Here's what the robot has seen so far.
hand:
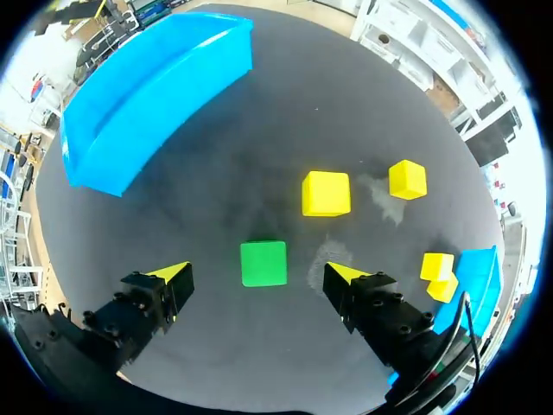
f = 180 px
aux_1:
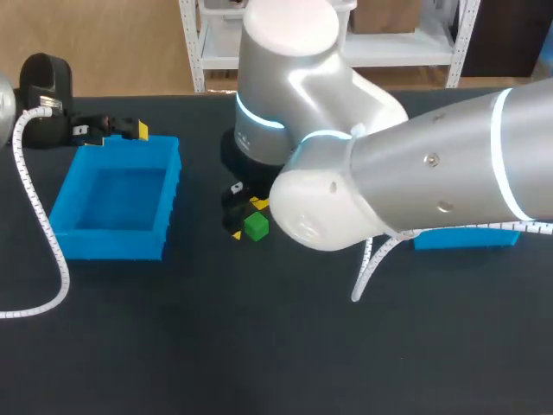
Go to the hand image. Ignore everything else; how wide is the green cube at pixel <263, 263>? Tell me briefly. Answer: About 0.029 metres.
